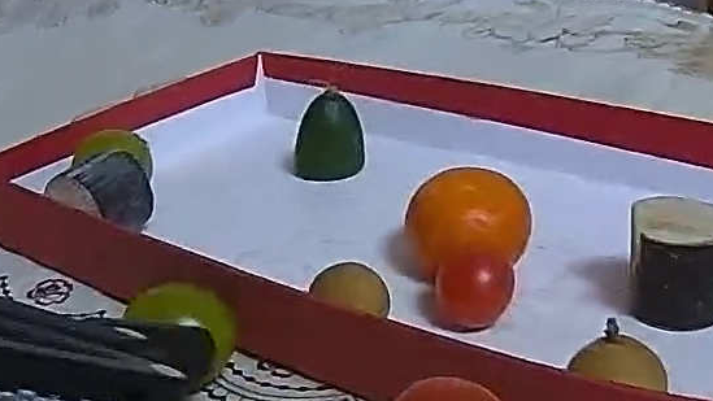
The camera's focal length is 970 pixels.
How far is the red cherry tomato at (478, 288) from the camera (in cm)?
30.7
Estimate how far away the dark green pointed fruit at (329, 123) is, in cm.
42.6
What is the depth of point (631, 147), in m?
0.411
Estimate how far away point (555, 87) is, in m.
0.557
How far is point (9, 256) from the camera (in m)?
0.365
